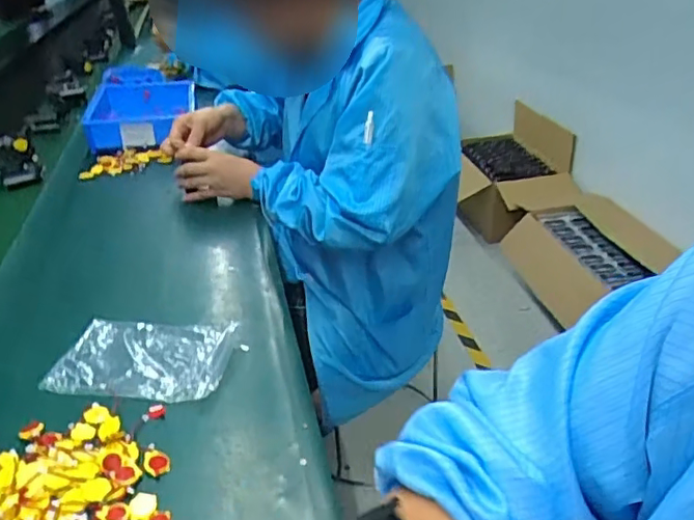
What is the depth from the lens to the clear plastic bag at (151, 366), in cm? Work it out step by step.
Opposite edges: (56, 361), (228, 366)
True size parallel to the image plane ≈ 18.4 cm
Size in pixels = √((228 - 56)² + (366 - 361)²) = 172 px
Focal length ≈ 590 px
Distance from the camera = focal length × true size / size in pixels = 590 × 18.4 / 172 = 63.1 cm
